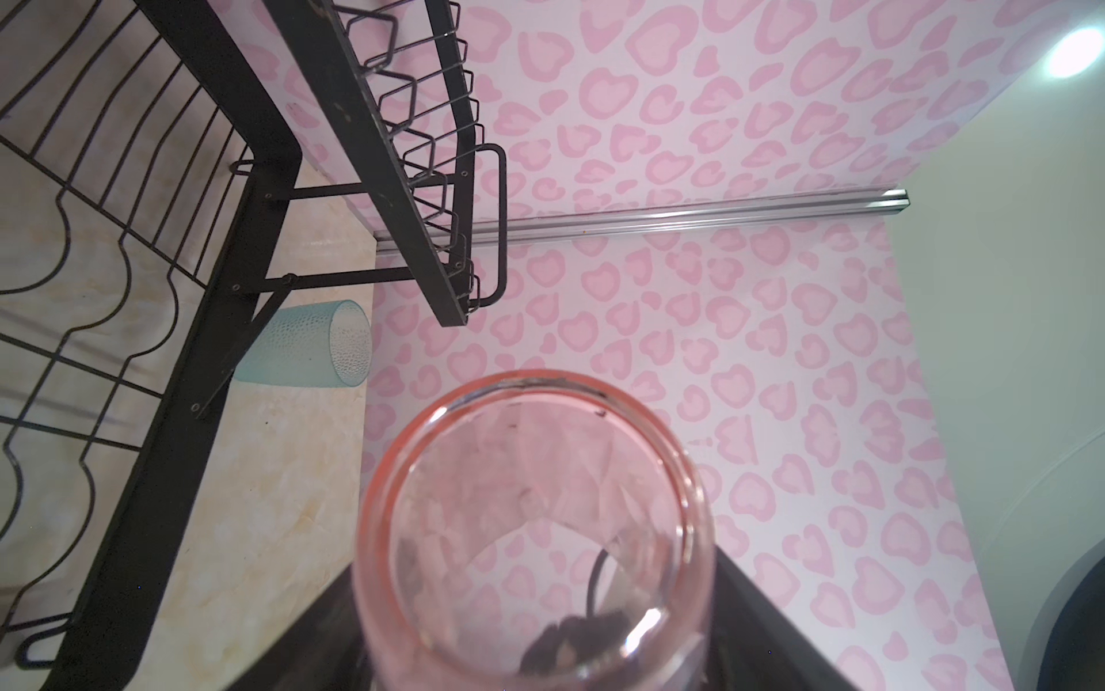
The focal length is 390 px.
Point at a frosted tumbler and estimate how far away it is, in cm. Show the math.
Position in the image: (312, 349)
Endpoints: (302, 306), (302, 386)
Size in pixels = 386 - 306 = 80 px
True size ≈ 6.9 cm
Distance = focal length · true size / size in pixels = 390 · 6.9 / 80 = 33.6 cm
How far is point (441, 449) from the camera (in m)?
0.08
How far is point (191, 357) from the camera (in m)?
0.29
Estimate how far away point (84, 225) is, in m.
0.26
